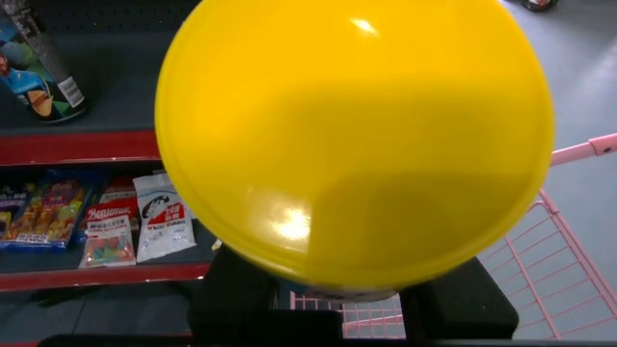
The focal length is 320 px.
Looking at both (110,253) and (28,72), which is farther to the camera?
(110,253)

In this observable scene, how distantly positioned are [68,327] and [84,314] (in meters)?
0.048

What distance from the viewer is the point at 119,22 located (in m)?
0.582

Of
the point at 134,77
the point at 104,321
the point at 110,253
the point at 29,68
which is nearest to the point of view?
the point at 29,68

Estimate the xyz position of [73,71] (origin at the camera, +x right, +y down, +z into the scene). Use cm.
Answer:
(-38.1, -17.1, 50.2)

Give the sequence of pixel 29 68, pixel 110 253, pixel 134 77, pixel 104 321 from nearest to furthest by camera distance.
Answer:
pixel 29 68 → pixel 134 77 → pixel 110 253 → pixel 104 321

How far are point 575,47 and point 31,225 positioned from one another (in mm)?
3166

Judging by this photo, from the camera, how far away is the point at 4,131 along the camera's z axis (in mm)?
405

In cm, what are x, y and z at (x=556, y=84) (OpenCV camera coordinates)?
(156.8, -59.4, 199.9)

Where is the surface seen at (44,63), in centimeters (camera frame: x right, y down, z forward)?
(-31.4, -13.6, 36.9)

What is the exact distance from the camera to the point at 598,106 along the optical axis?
186.8 centimetres

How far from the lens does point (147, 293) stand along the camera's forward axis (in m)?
1.065

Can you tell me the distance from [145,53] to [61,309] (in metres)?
0.990

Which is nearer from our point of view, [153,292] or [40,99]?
[40,99]

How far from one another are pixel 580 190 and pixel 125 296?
1.922m

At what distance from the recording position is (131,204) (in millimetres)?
775

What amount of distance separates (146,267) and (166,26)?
0.522 meters

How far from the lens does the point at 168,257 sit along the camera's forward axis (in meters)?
0.732

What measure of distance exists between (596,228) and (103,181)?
1835mm

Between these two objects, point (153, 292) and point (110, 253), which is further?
point (153, 292)

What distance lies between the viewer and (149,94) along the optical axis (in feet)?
1.492

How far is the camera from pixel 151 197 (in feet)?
2.547

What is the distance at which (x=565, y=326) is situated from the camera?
1.099 m
